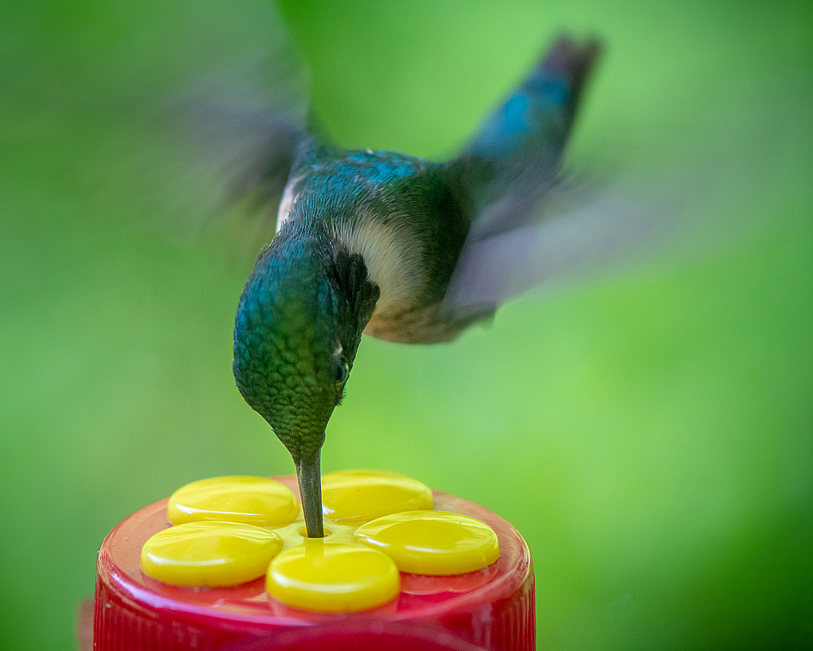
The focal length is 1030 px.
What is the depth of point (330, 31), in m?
0.155
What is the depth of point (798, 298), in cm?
13.7
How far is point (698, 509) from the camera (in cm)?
14.2
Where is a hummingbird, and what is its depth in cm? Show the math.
Pixel: (391, 251)
Edge pixels: (245, 397), (594, 40)
Size in the image = sqrt((594 - 245)^2 + (397 - 40)^2) = 499 px
Real size ≈ 5.4 cm
Depth = focal length * real size / size in the image = 1030 * 5.4 / 499 = 11.1 cm
